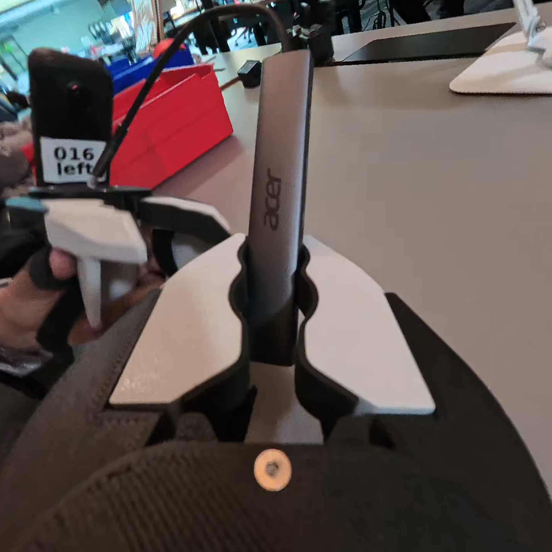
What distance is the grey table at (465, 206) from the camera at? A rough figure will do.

About 9 inches.

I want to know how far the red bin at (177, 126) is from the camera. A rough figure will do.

About 17 inches.

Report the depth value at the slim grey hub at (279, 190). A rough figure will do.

About 5 inches.

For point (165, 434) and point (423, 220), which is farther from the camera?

Point (423, 220).

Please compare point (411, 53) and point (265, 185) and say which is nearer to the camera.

Point (265, 185).

